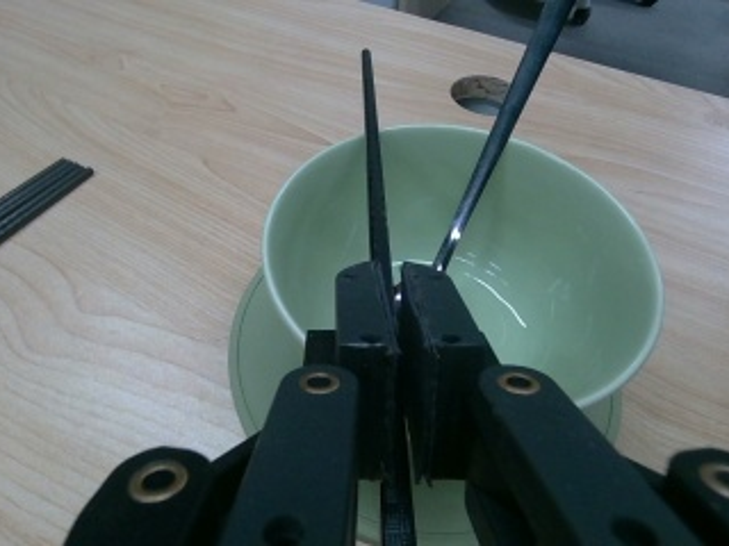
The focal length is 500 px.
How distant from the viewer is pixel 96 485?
0.555 feet

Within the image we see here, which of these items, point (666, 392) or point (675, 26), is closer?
point (666, 392)

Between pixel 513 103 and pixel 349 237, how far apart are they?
0.263 feet

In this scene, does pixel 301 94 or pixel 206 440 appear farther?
pixel 301 94

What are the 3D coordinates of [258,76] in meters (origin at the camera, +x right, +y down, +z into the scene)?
(-0.074, -0.137, 0.340)

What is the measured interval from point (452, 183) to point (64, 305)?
17.7 cm

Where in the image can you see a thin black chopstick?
(372, 160)

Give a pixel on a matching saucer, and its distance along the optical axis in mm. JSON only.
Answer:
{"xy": [247, 342], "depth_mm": 203}

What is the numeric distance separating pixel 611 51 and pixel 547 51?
65.57 inches

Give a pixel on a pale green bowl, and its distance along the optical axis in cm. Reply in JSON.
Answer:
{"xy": [572, 260], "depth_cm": 18.4}

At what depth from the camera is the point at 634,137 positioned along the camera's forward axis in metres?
0.314

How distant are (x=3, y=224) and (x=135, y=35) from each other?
0.206 m

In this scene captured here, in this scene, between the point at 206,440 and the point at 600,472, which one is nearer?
the point at 600,472

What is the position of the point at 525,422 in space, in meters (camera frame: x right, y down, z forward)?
(0.020, 0.019, 0.063)

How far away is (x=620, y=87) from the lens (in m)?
0.351

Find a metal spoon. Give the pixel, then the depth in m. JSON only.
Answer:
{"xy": [502, 126], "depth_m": 0.187}

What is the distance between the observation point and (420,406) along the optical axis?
3.13 inches

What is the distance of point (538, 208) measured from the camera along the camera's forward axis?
19.2cm

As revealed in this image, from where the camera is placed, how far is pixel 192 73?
0.339 metres

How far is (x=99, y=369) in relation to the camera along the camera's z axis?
197 millimetres

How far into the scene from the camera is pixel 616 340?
0.494ft
